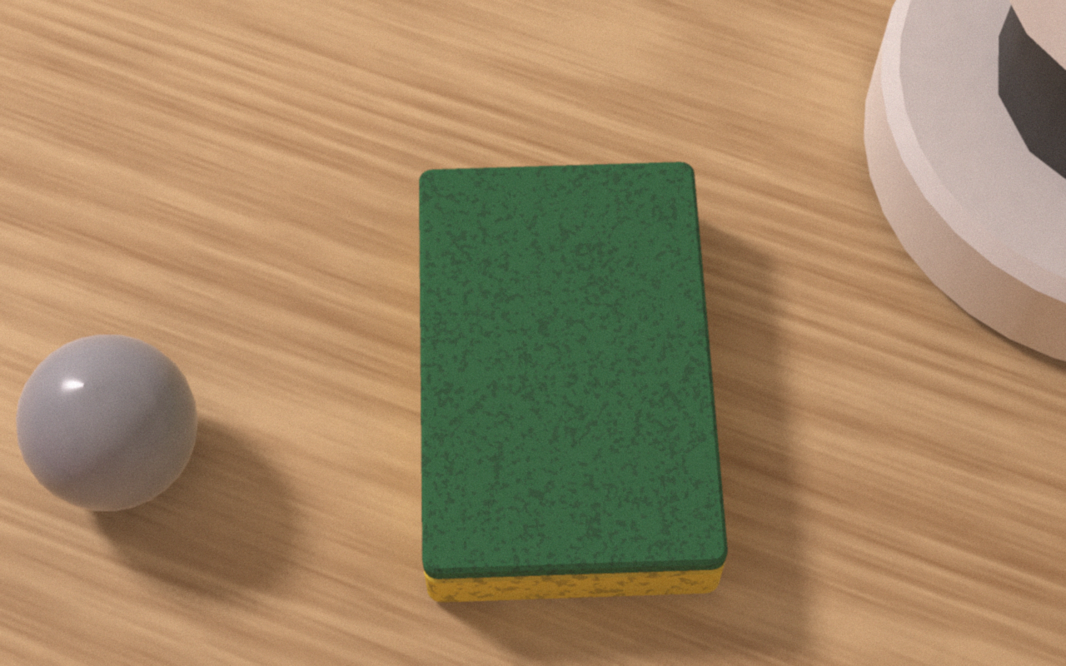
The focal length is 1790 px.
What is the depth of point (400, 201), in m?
0.487
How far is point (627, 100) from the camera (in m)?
0.501
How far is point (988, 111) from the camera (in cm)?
45.8
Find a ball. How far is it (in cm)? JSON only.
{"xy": [107, 422], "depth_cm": 41.3}
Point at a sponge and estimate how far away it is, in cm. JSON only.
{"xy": [566, 385], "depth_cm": 43.6}
